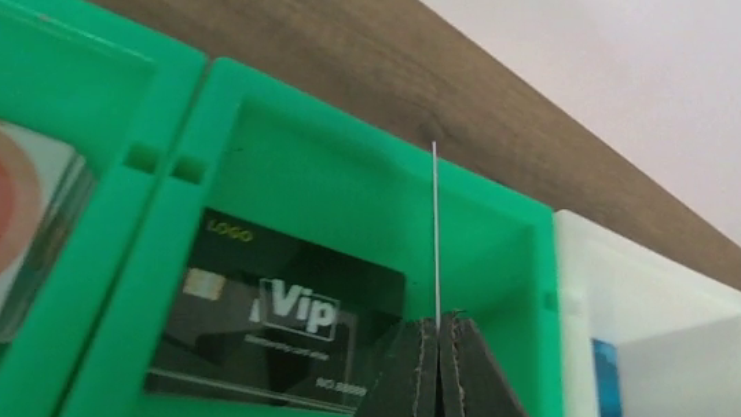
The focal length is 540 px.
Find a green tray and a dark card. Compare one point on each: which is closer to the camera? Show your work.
Green tray: pixel (83, 76), depth ~ 13.3 cm
Dark card: pixel (282, 319), depth ~ 18.1 cm
Compare the depths: 13.3 < 18.1
Closer: green tray
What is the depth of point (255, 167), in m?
0.16
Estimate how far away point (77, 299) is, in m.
0.10
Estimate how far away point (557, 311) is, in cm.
16.8
